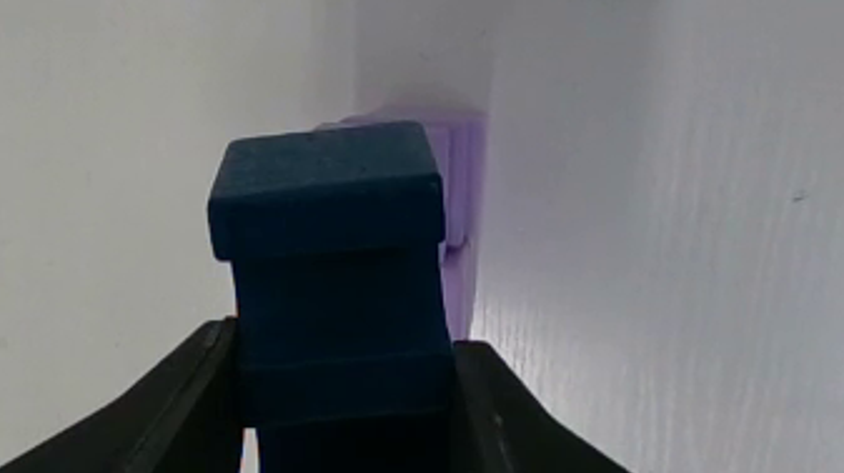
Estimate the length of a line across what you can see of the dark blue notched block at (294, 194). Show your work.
True size ≈ 2.9 cm
Opposite edges: (209, 202), (439, 181)
Size in the image = √((439 - 209)² + (202 - 181)²) = 231 px
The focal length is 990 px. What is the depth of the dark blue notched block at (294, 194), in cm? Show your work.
Distance = focal length × true size / size in the image = 990 × 2.9 / 231 = 12.4 cm
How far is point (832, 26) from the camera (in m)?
0.254
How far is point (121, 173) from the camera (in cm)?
28.8
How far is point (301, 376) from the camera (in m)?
0.133
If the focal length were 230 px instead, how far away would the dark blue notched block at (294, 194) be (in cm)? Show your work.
Distance = focal length × true size / size in the image = 230 × 2.9 / 231 = 2.9 cm
